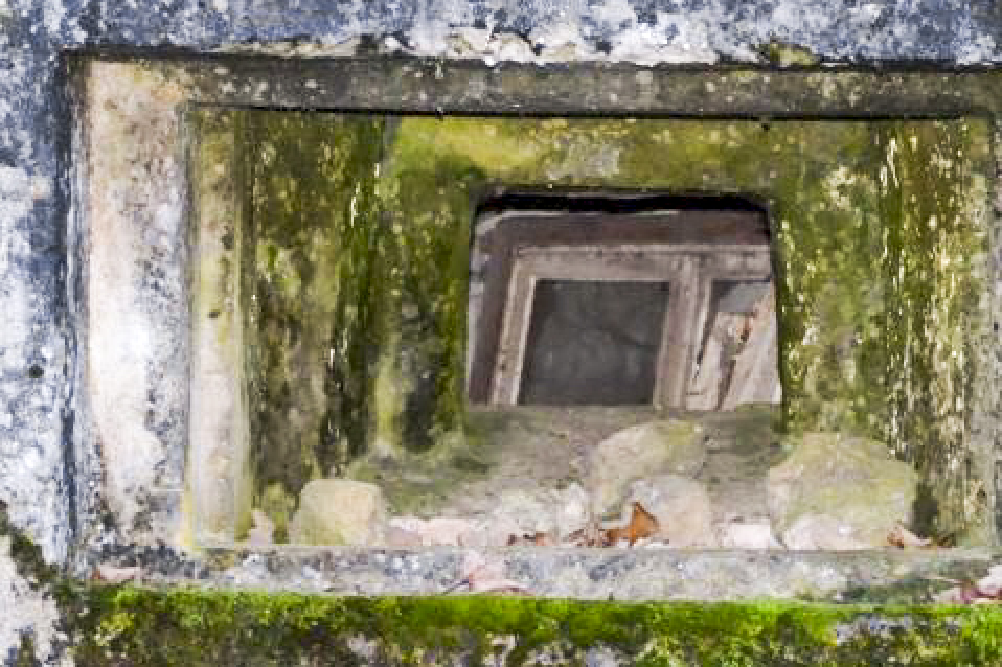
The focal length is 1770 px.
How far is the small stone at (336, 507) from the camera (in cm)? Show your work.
Endpoints: (290, 519), (386, 519)
Real size: about 15.8 cm
Size in pixels = 386 - 290 = 96 px
Depth = focal length * real size / size in pixels = 1770 * 15.8 / 96 = 291.3 cm
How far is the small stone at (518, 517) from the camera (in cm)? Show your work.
Endpoints: (485, 517), (559, 516)
Real size: about 12.9 cm
Size in pixels = sqrt((559 - 485)^2 + (517 - 516)^2) = 74 px
Depth = focal length * real size / size in pixels = 1770 * 12.9 / 74 = 308.6 cm
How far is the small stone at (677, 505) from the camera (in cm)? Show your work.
Endpoints: (628, 503), (712, 503)
Real size: about 14.0 cm
Size in pixels = 712 - 628 = 84 px
Depth = focal length * real size / size in pixels = 1770 * 14.0 / 84 = 295.0 cm
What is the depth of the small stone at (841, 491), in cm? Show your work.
Endpoints: (764, 489), (917, 489)
Real size: about 24.8 cm
Size in pixels = 917 - 764 = 153 px
Depth = focal length * real size / size in pixels = 1770 * 24.8 / 153 = 286.9 cm
